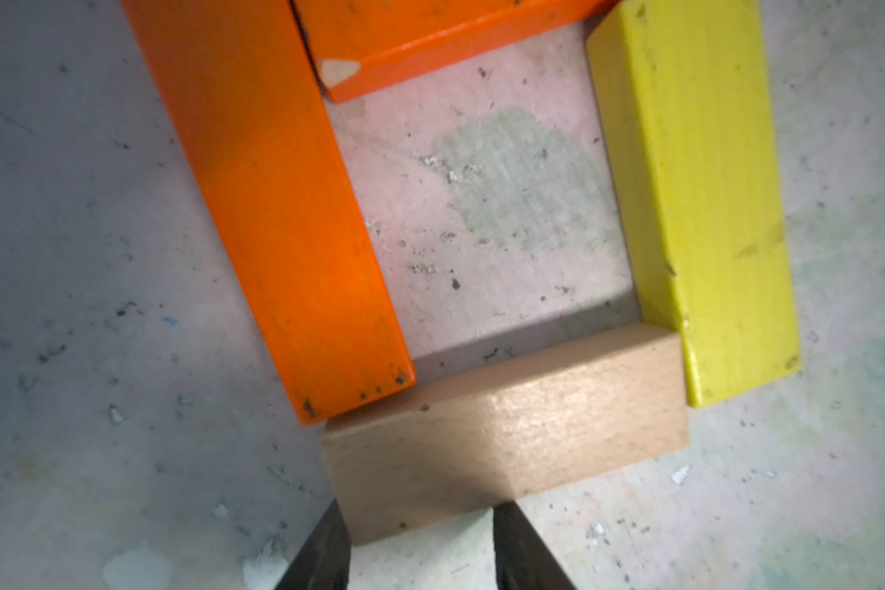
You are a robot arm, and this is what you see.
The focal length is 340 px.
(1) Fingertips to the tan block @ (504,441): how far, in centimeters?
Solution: 3.2 centimeters
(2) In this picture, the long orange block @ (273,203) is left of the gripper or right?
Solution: left
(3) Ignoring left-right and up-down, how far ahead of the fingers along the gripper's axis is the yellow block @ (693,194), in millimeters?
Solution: 17 millimeters
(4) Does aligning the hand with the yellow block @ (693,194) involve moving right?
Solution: yes
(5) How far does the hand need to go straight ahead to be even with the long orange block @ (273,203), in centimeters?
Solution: 0.6 centimeters
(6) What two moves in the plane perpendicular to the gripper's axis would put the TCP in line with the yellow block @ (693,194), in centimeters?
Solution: right: 6.1 centimeters, up: 7.5 centimeters
